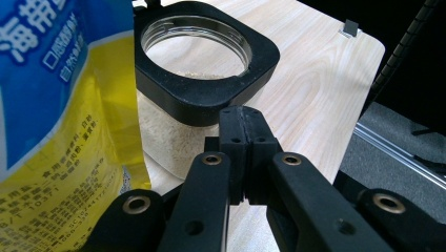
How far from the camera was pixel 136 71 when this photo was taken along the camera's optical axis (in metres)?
0.099

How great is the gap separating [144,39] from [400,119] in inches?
60.16

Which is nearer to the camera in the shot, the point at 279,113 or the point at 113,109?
the point at 113,109

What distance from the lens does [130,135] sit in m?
0.090

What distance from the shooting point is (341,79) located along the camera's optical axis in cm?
26.9

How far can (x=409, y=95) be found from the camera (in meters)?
1.053

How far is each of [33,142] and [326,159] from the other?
195 mm

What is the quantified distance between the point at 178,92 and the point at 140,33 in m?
0.045

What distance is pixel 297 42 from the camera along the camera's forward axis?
301 mm

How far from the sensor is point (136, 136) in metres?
0.093

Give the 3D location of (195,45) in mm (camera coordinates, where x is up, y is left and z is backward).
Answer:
(90, 30, -255)

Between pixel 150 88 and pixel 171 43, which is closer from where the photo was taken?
pixel 150 88

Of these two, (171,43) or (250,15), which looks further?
(250,15)

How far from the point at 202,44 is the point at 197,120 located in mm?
183

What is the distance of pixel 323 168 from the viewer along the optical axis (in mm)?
187

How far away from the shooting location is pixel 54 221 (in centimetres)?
6.5

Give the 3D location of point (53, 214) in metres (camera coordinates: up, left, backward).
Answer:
(-0.025, 0.047, -0.063)
